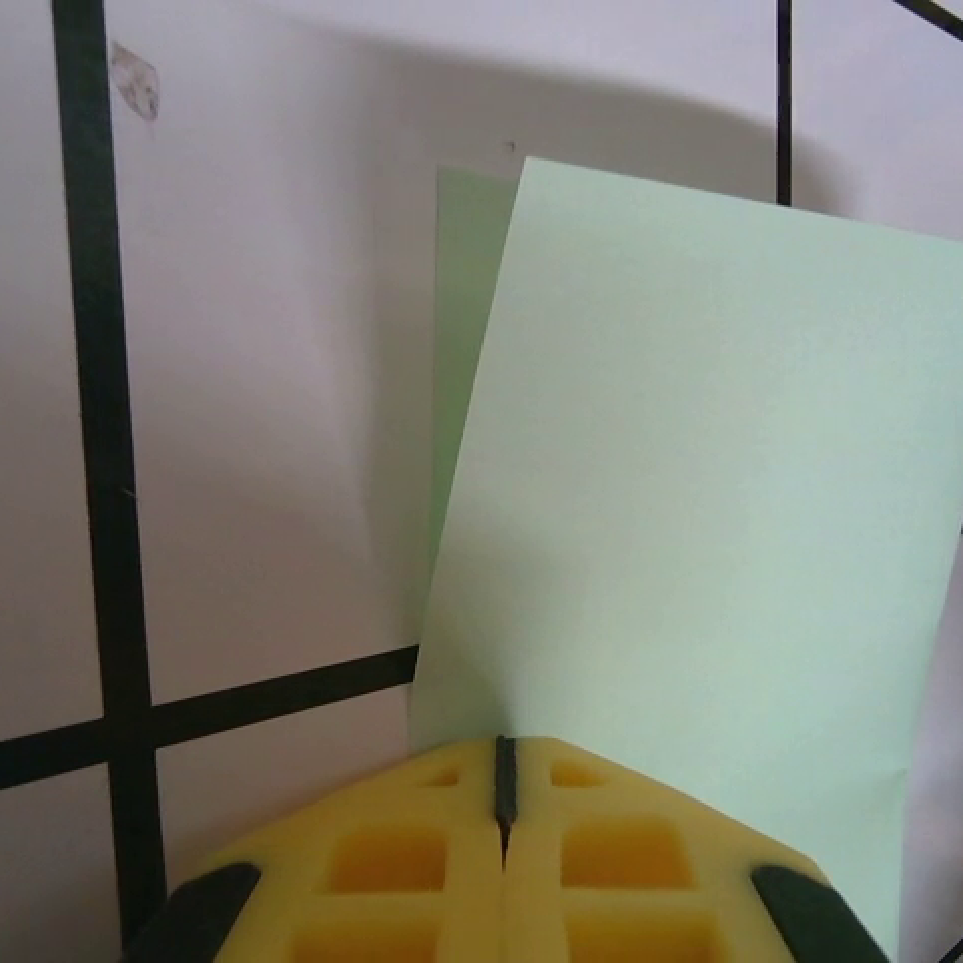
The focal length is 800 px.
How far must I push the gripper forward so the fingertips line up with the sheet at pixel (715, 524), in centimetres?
1.4cm
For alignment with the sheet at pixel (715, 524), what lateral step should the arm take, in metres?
0.025m to the right
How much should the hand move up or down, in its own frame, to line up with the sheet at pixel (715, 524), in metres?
0.026m up
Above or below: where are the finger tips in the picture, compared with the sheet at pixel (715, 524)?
below
